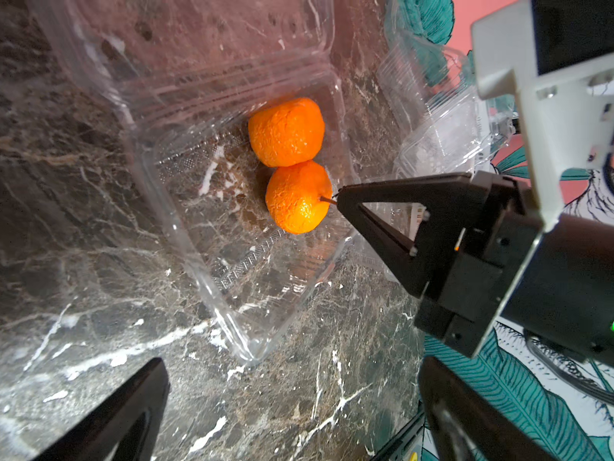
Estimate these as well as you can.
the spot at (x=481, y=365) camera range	675mm
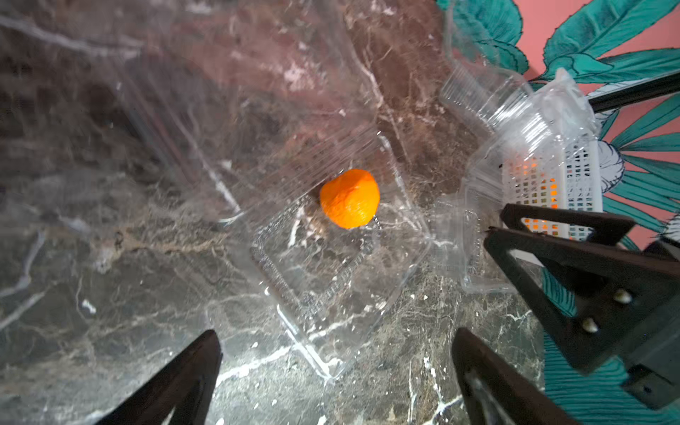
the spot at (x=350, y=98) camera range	283mm
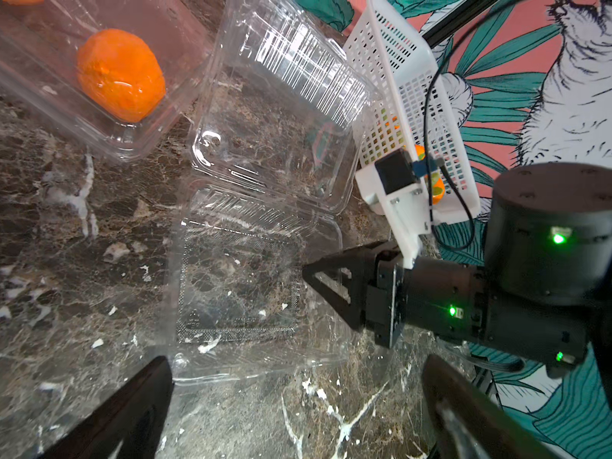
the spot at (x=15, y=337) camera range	144mm
